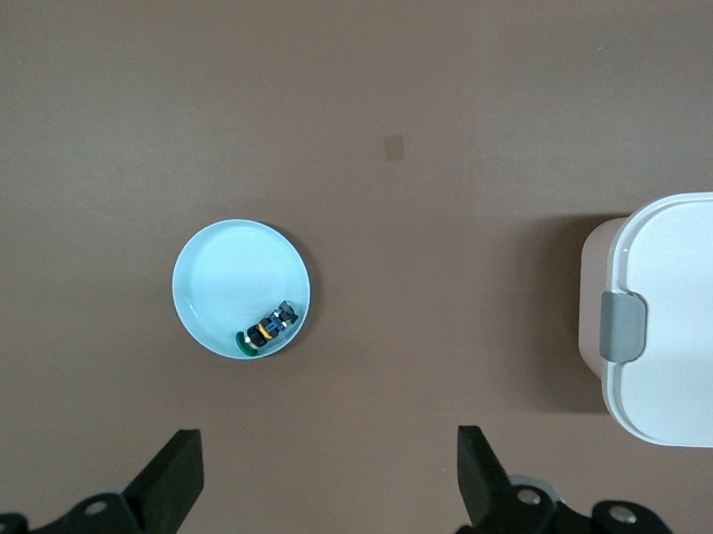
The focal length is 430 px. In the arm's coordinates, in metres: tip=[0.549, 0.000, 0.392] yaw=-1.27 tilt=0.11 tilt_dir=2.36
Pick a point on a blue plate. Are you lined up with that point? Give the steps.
Blue plate: pixel (238, 267)
Spot straight below the gripper: (382, 276)
Error right in the image ~ -0.189 m
Error up in the image ~ 0.014 m
Image right, in the arm's axes = (cos(yaw), sin(yaw)) = (cos(-1.27), sin(-1.27)) = (0.296, -0.955)
Image up, in the arm's axes = (-sin(yaw), cos(yaw)) = (0.955, 0.296)
Move = error right * image right + error up * image up = -0.189 * (0.296, -0.955) + 0.014 * (0.955, 0.296) = (-0.043, 0.185) m
Target = tip + move = (0.549, 0.000) + (-0.043, 0.185) = (0.506, 0.185) m
Length of the move = sqrt((-0.043)**2 + 0.185**2) = 0.190 m
Lined up (within 0.02 m)? 0.190 >= 0.02, so no
